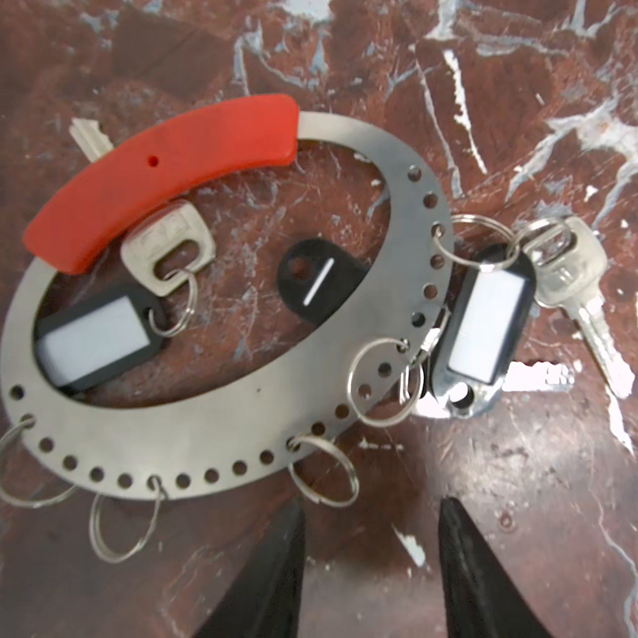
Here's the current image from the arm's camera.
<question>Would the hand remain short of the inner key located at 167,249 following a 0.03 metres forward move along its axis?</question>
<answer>yep</answer>
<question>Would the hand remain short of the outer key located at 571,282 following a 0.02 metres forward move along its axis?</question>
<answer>yep</answer>
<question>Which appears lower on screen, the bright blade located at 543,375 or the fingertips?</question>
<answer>The fingertips are lower in the image.</answer>
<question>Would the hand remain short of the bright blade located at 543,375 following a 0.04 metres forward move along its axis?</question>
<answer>nope</answer>
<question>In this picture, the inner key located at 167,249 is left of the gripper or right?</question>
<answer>Confirmed: left.</answer>
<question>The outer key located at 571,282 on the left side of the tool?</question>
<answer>nope</answer>
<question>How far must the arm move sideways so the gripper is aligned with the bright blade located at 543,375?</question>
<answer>It's 5.3 centimetres right.</answer>
